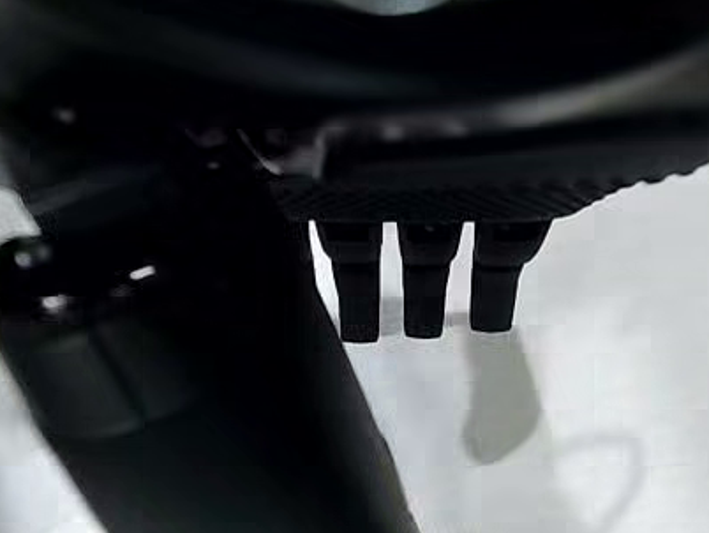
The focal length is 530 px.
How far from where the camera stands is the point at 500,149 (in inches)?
2.62

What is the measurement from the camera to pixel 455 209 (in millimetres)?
84

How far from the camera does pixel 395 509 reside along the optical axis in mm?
82

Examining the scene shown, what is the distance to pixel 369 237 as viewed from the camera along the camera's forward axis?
131 mm

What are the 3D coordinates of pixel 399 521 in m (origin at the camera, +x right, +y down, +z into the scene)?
(0.007, 0.042, 0.082)

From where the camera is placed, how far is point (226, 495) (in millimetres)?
65

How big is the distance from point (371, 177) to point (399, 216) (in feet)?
0.054

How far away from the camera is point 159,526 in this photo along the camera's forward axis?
6.7 cm

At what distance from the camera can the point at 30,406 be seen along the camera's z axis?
60mm

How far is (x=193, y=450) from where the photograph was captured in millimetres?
63

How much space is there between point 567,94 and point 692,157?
0.076 ft

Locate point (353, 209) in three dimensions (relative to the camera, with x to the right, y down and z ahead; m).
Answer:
(0.000, -0.009, 0.085)

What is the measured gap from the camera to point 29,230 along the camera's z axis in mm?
401

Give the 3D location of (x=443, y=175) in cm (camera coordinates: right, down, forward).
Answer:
(1.2, -1.1, 7.1)

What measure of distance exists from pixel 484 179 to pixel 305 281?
2.7 centimetres

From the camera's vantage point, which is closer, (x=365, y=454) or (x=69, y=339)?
(x=69, y=339)

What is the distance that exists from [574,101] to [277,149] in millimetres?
35

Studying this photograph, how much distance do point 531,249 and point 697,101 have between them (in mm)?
77

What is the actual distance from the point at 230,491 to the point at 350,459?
0.017m
